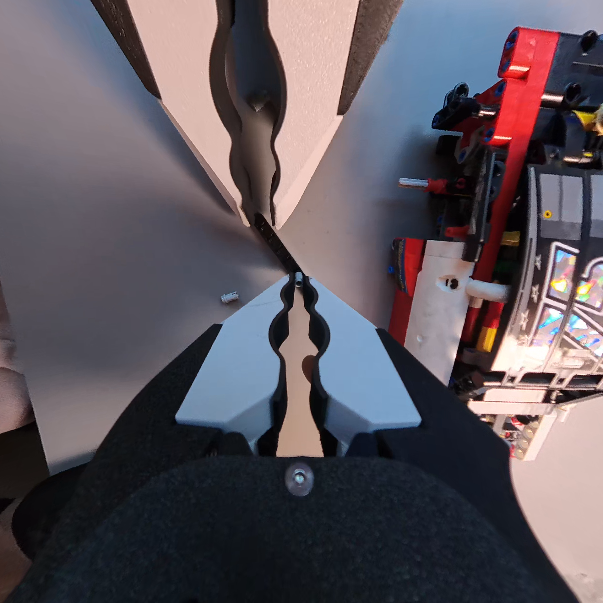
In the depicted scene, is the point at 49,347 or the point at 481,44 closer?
the point at 481,44

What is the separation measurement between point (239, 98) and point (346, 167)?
67 millimetres

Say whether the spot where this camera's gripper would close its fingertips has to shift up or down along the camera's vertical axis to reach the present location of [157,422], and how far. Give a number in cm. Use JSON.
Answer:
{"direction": "down", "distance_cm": 4.5}

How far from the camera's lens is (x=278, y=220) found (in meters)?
0.13

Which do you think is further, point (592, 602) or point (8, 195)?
point (592, 602)

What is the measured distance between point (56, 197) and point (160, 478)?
0.17 metres

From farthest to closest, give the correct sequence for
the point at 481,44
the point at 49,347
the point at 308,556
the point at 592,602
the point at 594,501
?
the point at 592,602
the point at 594,501
the point at 49,347
the point at 481,44
the point at 308,556

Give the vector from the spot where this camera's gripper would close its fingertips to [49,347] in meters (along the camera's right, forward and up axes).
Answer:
(-0.164, 0.012, -0.045)

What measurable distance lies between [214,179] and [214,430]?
0.339ft

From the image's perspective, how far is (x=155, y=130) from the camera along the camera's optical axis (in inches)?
5.35

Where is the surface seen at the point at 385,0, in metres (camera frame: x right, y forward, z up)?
(0.022, 0.068, 0.080)

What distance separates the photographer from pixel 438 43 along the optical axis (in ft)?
0.44

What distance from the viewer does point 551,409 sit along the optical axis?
13.9 cm

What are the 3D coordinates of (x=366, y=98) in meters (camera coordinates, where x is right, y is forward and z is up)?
(0.036, 0.138, 0.111)

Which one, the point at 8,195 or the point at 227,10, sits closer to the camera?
the point at 227,10

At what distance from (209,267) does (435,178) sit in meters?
0.15

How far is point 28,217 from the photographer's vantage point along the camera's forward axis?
0.14 m

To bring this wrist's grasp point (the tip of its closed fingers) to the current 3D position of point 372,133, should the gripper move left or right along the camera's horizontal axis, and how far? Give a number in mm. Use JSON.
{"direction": "right", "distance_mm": 40}

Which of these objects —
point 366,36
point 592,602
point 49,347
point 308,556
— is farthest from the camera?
point 592,602

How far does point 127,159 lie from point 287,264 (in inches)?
4.11

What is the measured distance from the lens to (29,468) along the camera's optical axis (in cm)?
25.1

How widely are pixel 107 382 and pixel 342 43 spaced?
219 millimetres

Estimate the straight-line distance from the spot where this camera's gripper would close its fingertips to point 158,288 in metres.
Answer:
0.09

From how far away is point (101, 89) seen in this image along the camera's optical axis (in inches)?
5.10

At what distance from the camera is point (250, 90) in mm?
133

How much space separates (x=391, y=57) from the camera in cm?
13.3

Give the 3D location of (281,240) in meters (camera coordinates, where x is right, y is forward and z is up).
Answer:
(-0.012, 0.155, 0.038)
